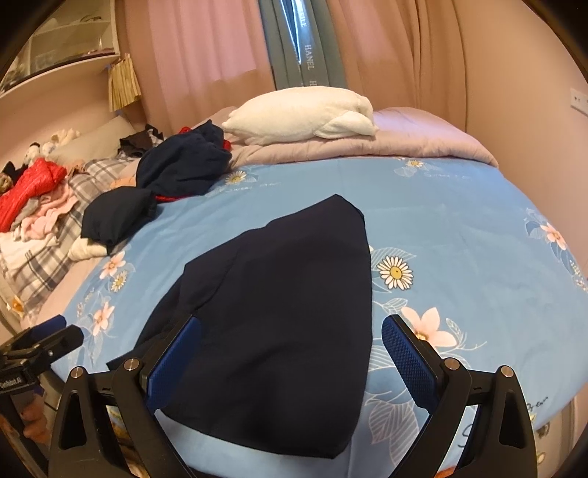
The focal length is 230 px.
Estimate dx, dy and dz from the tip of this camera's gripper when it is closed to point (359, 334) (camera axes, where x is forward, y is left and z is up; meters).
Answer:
(0.106, -0.072, -0.054)

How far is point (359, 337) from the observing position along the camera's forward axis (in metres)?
0.233

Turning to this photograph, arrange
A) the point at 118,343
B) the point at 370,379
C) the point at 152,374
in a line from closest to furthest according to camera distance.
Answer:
the point at 152,374
the point at 370,379
the point at 118,343

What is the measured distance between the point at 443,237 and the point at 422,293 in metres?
0.145

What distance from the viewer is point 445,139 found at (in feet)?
1.985

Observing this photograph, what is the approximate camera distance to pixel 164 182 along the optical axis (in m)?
0.663

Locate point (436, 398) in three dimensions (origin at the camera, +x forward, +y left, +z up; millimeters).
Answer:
(56, -50, -52)

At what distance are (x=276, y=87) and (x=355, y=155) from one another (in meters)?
0.865

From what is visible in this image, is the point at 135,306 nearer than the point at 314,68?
Yes

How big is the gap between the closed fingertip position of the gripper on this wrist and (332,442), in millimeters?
152

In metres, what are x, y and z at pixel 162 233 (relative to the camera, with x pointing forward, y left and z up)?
(0.549, 0.362, 0.054)

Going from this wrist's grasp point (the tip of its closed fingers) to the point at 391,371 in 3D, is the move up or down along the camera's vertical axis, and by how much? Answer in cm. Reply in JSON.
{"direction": "down", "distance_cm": 10.0}

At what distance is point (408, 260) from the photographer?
1.108 feet

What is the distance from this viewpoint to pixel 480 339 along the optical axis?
0.207 metres

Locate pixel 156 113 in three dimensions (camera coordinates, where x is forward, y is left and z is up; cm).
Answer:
(119.8, 99.8, 101.9)

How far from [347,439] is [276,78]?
1544 mm

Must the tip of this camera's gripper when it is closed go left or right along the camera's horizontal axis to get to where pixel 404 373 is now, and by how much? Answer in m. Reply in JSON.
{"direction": "right", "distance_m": 0.049}

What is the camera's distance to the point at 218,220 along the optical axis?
0.542m

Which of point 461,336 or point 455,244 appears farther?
point 455,244

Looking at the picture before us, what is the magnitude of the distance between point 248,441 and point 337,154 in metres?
0.767

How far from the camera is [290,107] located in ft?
2.131

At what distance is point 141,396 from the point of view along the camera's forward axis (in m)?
0.049

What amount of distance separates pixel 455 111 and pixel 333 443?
5.714 feet

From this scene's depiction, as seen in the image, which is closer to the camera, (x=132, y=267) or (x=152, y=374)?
(x=152, y=374)

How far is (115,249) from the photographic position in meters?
0.520

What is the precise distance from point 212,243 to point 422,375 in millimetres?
469

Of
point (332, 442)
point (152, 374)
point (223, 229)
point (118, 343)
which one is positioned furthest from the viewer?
point (223, 229)
